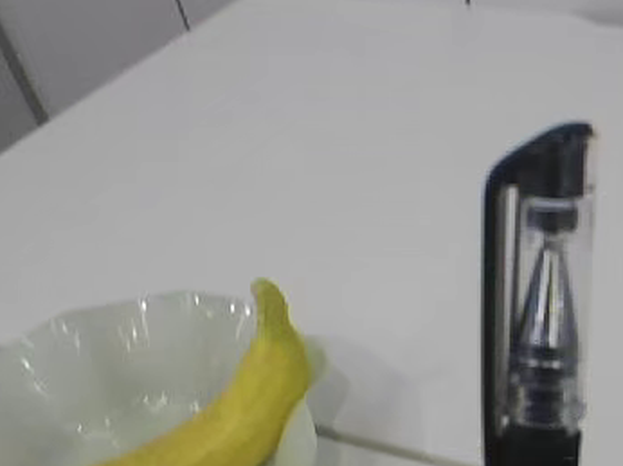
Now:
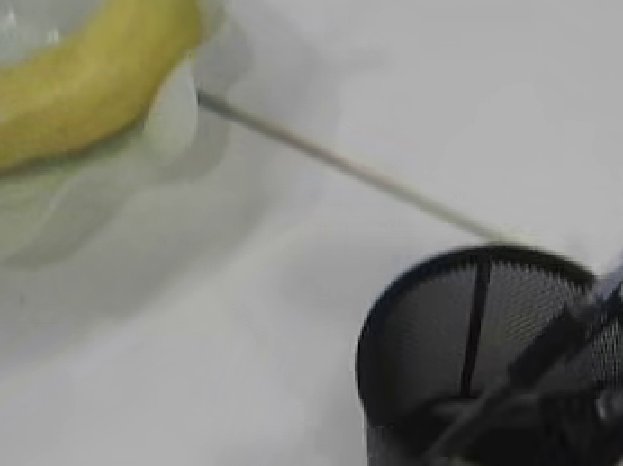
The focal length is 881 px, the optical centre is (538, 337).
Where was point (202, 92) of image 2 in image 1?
[317, 424]
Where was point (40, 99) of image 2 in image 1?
[195, 456]
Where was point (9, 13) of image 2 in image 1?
[162, 396]
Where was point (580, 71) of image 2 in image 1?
[613, 346]
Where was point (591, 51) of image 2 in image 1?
[619, 329]
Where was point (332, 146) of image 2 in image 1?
[421, 447]
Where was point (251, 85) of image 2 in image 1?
[351, 412]
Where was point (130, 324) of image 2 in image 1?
out of view
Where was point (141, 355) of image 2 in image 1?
out of view
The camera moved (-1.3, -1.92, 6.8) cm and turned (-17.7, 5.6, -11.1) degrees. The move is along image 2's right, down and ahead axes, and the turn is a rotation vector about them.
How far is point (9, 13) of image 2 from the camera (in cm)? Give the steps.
Same point in image 1: (162, 396)
Lens distortion: small
With the camera's turn undone = (162, 396) rotated by (17.7, -5.6, 11.1) degrees = (60, 26)
Parallax in x = 60 - 9 = 51 px
Pixels from centre = 60 - 538 = -478 px
Depth = (focal length × move right - pixels from centre × move ahead) / parallax = (881 × (-1.3) - (-478) × 6.8) / 51 = (-1145.3 - (-3250.4)) / 51 = 2105.1 / 51 = 41.3 cm
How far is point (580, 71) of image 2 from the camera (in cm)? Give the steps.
Same point in image 1: (613, 346)
Lens distortion: small
With the camera's turn undone = (613, 346) rotated by (17.7, -5.6, 11.1) degrees = (552, 74)
Parallax in x = 552 - 580 = -28 px
Pixels from centre = 552 - 538 = 14 px
Depth = (focal length × move right - pixels from centre × move ahead) / parallax = (881 × (-1.3) - 14 × 6.8) / (-28) = (-1145.3 - 95.2) / (-28) = -1240.5 / (-28) = 44.3 cm
